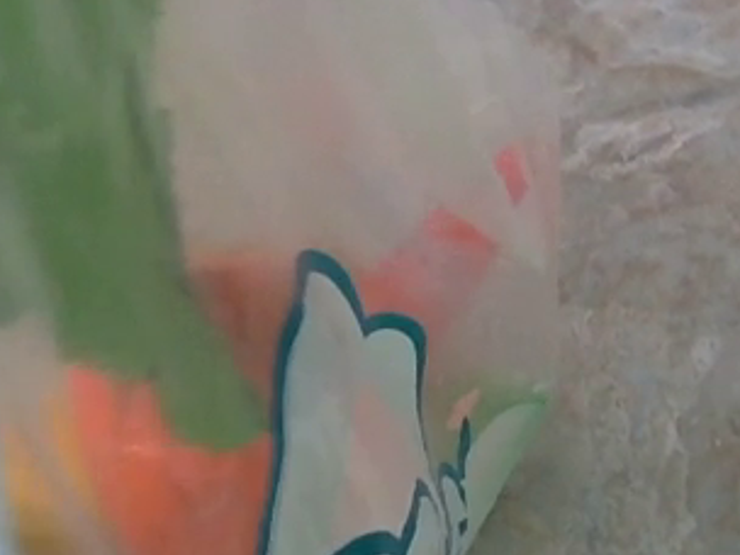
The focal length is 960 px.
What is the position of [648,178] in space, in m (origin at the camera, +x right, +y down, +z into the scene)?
(0.088, -0.031, 0.308)

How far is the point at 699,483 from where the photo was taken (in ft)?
0.839

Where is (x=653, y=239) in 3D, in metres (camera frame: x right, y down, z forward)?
(0.086, -0.011, 0.296)

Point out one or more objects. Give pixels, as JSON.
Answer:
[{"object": "green leaf", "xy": [81, 108]}]

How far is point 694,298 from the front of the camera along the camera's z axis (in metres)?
0.283

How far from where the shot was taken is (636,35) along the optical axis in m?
0.339

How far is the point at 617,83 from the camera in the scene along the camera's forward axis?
331mm

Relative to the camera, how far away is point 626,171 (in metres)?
0.312

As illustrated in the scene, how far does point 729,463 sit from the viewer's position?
25.5cm

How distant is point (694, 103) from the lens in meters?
0.316

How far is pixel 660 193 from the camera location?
0.304m
